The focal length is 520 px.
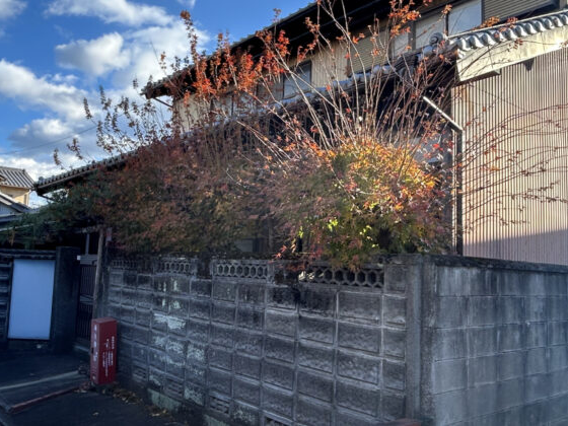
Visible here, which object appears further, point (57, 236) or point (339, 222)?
point (57, 236)

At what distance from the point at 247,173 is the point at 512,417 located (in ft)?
11.3

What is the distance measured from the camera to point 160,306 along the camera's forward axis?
6.86 meters

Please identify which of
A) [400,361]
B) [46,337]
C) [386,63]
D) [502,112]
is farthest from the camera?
[46,337]

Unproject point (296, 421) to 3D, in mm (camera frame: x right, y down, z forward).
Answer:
(112, 1905, 4738)

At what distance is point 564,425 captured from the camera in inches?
206

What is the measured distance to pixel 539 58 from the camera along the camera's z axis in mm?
8181

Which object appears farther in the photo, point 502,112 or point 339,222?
point 502,112

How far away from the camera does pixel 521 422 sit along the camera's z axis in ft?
15.3

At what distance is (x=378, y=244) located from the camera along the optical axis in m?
4.34

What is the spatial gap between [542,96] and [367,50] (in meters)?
3.35

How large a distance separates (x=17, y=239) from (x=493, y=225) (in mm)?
9136

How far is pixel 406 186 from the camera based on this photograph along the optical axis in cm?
427

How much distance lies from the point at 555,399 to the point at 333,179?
3.10 m

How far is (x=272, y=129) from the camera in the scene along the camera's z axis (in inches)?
297

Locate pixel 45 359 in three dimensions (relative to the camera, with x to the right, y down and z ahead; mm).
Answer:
(-4494, 2756, 9468)

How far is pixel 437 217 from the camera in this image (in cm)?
451

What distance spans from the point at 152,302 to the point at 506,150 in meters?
5.31

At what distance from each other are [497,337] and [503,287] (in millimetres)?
425

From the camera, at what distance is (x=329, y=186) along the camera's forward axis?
4362mm

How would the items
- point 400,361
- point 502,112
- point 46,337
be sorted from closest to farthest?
1. point 400,361
2. point 502,112
3. point 46,337

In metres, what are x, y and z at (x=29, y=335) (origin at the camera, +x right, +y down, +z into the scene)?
(-5.09, 2.45, 10.07)

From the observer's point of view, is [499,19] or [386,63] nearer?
[386,63]
